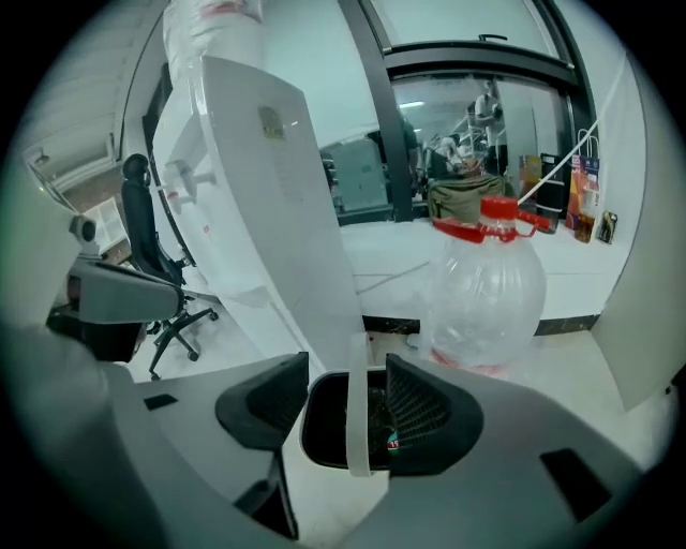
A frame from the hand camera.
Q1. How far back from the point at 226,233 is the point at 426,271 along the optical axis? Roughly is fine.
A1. About 21 cm

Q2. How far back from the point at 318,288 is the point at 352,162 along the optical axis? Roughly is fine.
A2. About 48 cm

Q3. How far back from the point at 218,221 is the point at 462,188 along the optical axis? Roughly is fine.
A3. About 14 cm

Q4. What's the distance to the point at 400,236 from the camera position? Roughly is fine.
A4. About 52 cm

